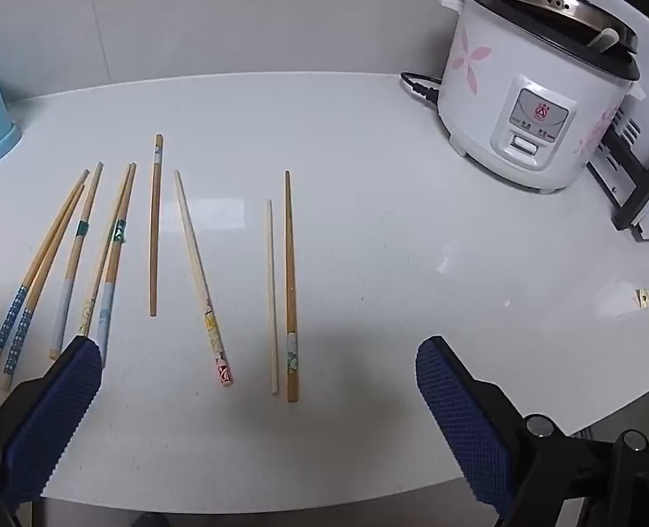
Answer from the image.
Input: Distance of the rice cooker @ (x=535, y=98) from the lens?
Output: 13.2 in
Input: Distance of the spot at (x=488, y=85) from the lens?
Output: 14.6 in
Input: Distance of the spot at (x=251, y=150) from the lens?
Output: 17.0 in
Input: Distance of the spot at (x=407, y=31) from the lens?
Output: 20.2 in
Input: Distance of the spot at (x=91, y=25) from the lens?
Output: 15.9 in
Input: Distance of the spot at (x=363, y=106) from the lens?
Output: 20.1 in
